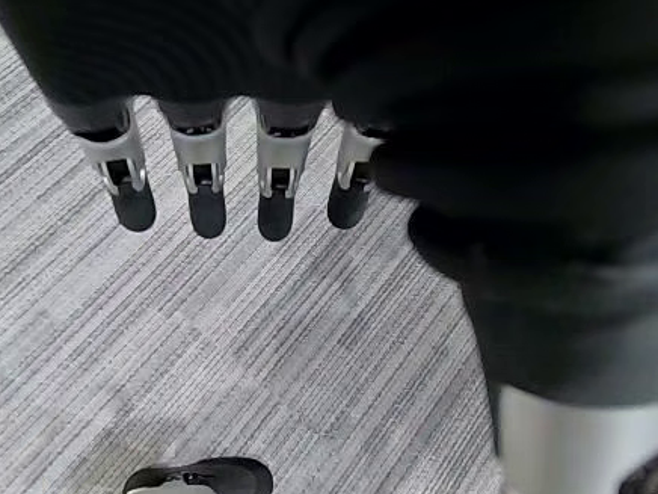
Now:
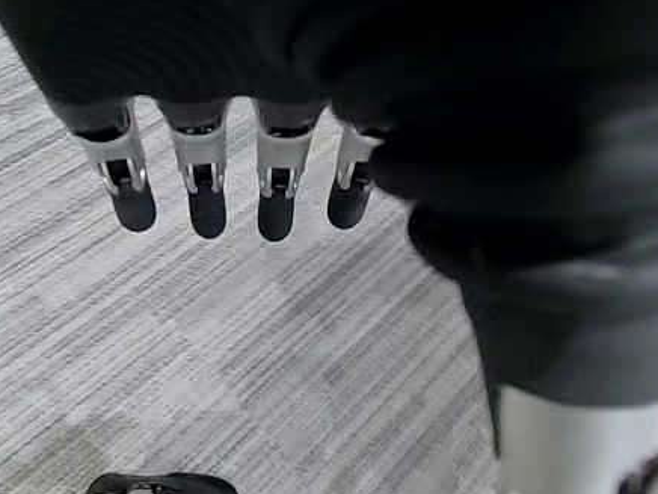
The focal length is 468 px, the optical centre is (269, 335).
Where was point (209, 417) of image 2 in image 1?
[230, 401]
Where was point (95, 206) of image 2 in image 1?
[85, 213]
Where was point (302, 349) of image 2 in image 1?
[313, 319]
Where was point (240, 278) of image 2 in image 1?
[239, 259]
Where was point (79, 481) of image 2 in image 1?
[114, 481]
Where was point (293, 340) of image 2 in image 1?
[302, 312]
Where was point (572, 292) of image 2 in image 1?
on the gripper
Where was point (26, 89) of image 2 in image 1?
out of view
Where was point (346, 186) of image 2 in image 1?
on the gripper
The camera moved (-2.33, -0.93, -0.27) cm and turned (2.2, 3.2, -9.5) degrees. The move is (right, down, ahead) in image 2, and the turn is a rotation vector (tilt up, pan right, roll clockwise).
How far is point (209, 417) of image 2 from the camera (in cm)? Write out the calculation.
Same point in image 1: (230, 401)
Lens distortion: small
Without the rotation = (230, 401) rotated by (-2.2, -3.2, 9.5) degrees = (191, 410)
Parallax in x = 191 - 209 = -18 px
Pixels from centre = 191 - 269 = -78 px
Depth = (focal length · move right - pixels from centre · move ahead) / parallax = (468 · (-2.33) - (-78) · (-0.27)) / (-18) = (-1090.44 - 21.06) / (-18) = -1111.5 / (-18) = 61.8 cm
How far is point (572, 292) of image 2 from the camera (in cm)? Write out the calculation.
Same point in image 1: it moves with the camera, so can't triangulate
Depth ≈ 4.2 cm
